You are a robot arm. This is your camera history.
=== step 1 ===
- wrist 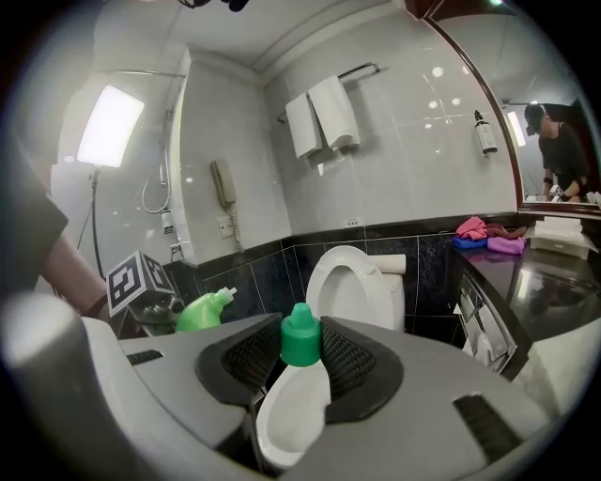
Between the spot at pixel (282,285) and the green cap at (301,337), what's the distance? Straight line: 76 cm.
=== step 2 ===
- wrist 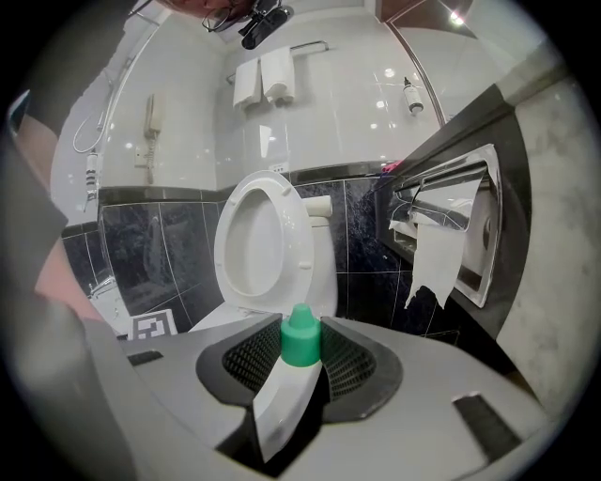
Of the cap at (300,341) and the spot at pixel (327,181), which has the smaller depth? It's the cap at (300,341).
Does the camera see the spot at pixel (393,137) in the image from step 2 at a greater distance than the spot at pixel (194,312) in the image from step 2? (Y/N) N
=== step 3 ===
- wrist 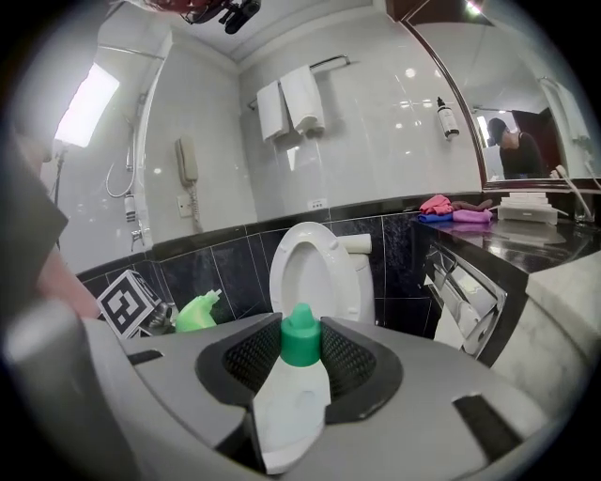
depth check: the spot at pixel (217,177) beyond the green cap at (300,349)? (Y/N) Y
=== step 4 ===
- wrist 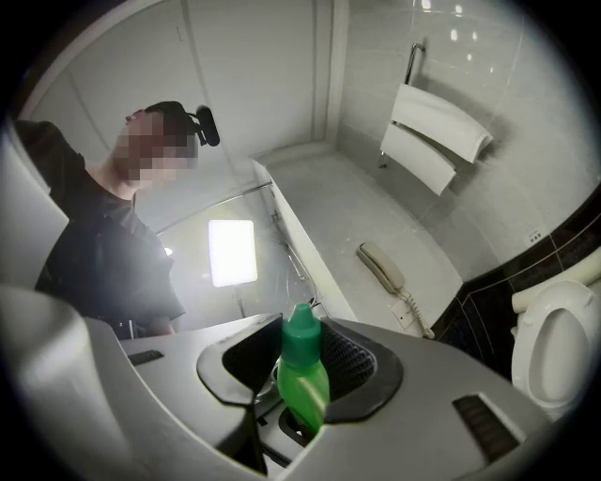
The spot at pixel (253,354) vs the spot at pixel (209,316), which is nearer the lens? It's the spot at pixel (253,354).
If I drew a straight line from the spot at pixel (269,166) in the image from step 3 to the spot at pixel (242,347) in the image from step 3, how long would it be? Estimated: 84 cm.
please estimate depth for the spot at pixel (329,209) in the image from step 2 Its depth is about 52 cm.
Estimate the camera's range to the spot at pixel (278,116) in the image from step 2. It's about 55 cm away.
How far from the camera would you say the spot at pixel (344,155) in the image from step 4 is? Approximately 94 cm.
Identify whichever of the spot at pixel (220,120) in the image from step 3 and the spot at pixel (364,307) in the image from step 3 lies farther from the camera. The spot at pixel (220,120) in the image from step 3 is more distant.
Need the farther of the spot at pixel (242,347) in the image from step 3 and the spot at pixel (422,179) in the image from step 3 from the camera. I think the spot at pixel (422,179) in the image from step 3.
